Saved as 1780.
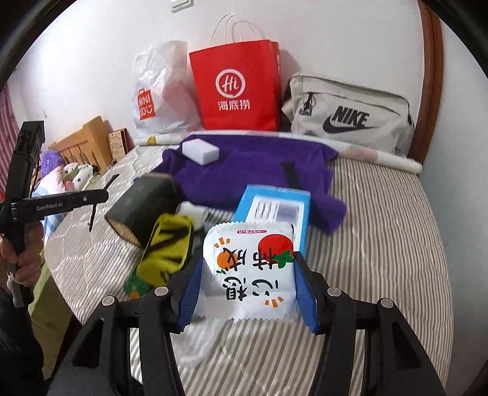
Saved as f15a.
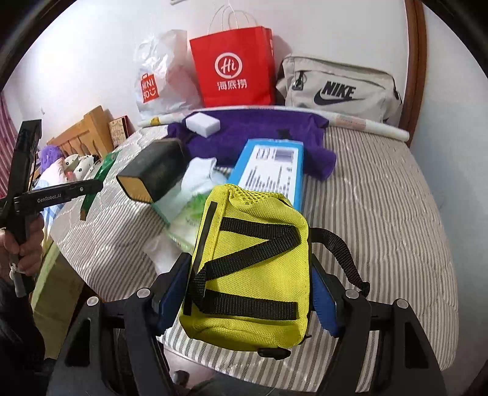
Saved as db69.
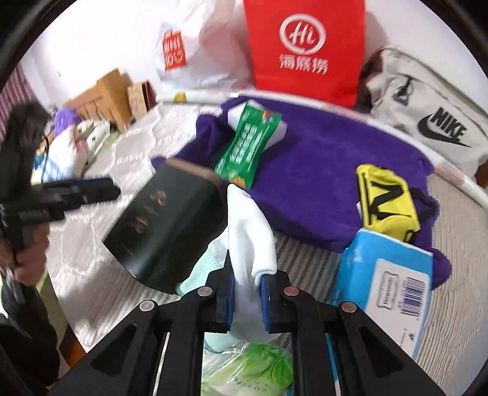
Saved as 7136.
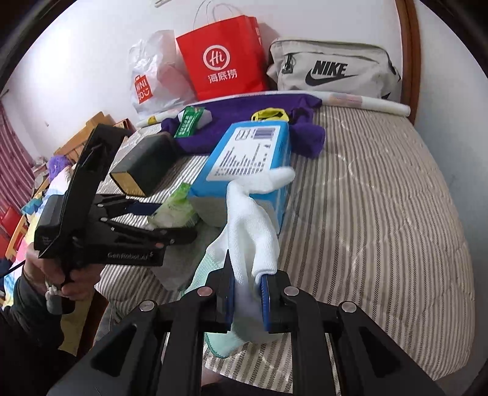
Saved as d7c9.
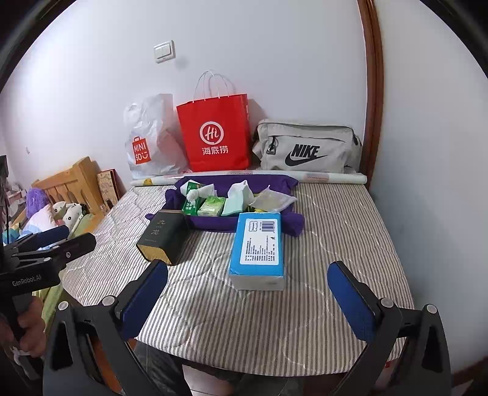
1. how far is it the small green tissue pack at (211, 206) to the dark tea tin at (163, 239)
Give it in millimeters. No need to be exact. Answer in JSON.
{"value_mm": 167}
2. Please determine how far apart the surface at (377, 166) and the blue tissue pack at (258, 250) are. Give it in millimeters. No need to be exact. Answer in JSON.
{"value_mm": 643}
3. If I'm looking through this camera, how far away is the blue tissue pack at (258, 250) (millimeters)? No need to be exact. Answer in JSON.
{"value_mm": 320}
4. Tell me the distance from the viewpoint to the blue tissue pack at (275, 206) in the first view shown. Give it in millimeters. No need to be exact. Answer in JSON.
{"value_mm": 223}
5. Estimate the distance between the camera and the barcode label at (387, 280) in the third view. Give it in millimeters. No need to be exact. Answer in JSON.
{"value_mm": 102}
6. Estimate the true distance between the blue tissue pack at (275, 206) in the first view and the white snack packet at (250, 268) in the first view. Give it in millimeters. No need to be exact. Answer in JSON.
{"value_mm": 131}
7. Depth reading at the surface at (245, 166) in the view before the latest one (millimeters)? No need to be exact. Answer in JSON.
{"value_mm": 187}
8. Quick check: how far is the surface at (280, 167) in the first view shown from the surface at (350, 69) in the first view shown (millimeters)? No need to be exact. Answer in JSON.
{"value_mm": 400}
